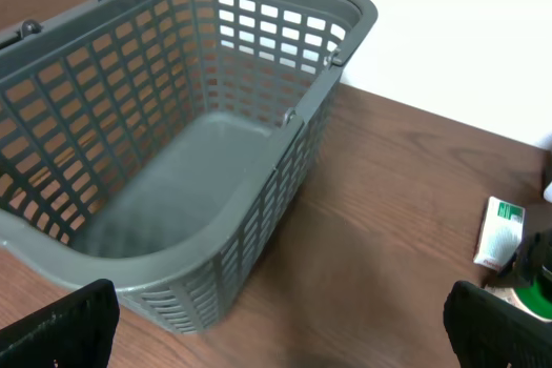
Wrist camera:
Q1. What's the z-distance of the green lid at [530, 294] from the camera? A rough figure will do.
A1. Looks like 15 inches.

Q2. Estimate how far the green lid at [530, 294] sits to the left or right of the gripper tips. A rough figure will do.
A2. It's 11 inches to the right.

